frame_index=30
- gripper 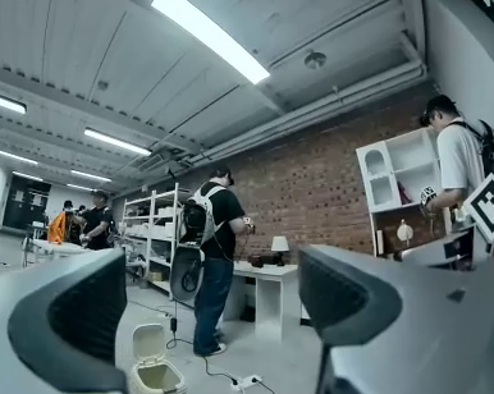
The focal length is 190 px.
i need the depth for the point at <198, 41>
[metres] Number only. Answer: 1.32
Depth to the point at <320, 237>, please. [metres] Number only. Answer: 2.42
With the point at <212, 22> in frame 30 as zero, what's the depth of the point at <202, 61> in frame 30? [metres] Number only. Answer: 0.74
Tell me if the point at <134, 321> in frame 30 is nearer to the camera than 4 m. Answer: Yes.
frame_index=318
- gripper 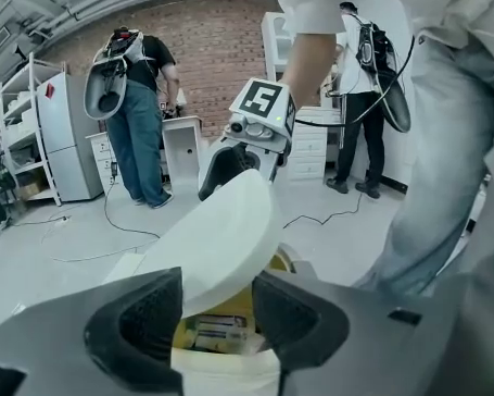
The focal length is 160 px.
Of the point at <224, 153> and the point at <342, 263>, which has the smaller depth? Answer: point at <224, 153>
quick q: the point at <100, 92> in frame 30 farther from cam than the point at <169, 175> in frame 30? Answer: No.
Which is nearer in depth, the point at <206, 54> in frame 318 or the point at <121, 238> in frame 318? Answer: point at <121, 238> in frame 318
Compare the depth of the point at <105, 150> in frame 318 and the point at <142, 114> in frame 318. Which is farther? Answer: point at <105, 150> in frame 318
